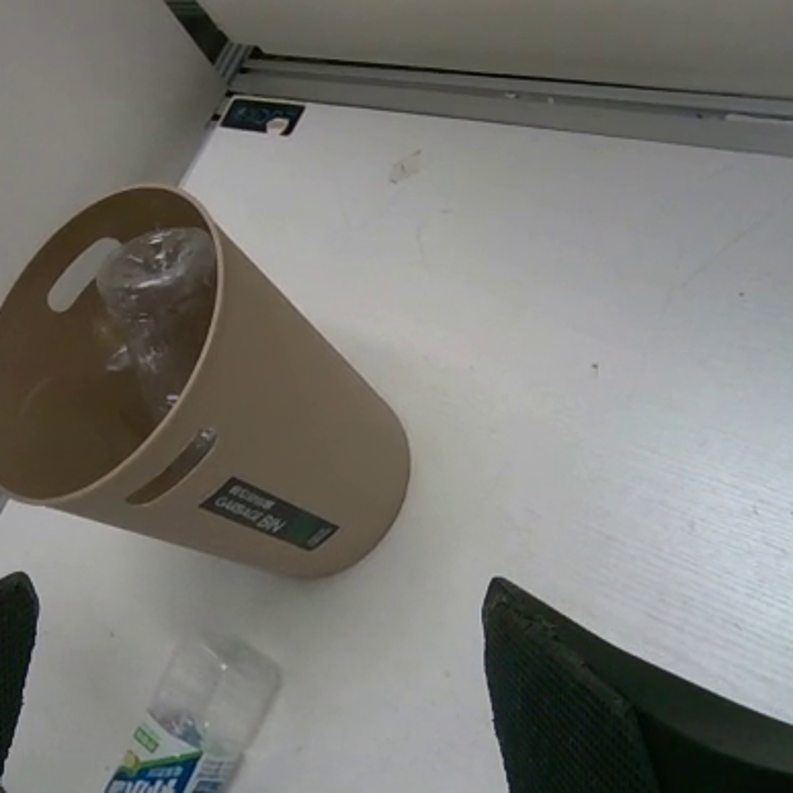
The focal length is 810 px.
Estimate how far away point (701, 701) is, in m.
0.088
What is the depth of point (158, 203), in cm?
45.5
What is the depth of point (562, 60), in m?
0.605
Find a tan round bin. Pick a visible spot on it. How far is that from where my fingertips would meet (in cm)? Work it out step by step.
Where the fingertips would meet: pixel (257, 593), depth ≈ 14.9 cm
Tan round bin: pixel (298, 486), depth ≈ 47.6 cm
Ahead = object depth - fingertip depth = 47.6 - 14.9 = 32.7 cm
Right of the fingertips ≈ 1.0 cm
Down from the fingertips ≈ -2.7 cm
Straight-line distance = √(ahead² + right² + down²) = √(32.7² + 1.0² + (-2.7)²) = 32.8 cm
